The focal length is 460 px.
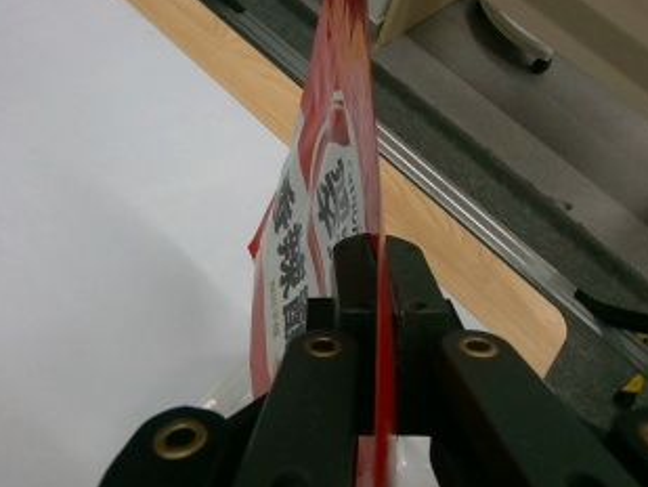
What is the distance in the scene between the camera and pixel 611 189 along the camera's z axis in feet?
4.738

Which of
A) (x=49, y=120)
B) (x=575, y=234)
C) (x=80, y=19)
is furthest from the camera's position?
(x=575, y=234)

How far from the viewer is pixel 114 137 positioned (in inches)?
16.11

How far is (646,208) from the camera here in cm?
143.9

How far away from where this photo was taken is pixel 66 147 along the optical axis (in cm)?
39.3

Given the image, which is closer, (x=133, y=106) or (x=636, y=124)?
(x=133, y=106)

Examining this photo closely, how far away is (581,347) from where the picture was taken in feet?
3.816

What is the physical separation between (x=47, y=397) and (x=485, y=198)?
1218 mm

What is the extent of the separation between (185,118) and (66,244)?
16.1 centimetres

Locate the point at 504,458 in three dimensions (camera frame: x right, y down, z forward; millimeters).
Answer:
(20, 24, 50)

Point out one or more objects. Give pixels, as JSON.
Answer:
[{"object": "packet", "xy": [340, 189]}]

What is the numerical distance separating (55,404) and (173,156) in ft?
0.721

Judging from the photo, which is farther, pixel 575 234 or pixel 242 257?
pixel 575 234

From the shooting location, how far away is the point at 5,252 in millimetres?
339

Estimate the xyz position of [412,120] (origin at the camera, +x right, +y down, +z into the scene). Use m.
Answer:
(0.271, -0.377, 1.393)

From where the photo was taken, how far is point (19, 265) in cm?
33.7

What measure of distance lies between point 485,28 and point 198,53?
61.60 inches

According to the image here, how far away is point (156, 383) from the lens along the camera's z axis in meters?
0.321
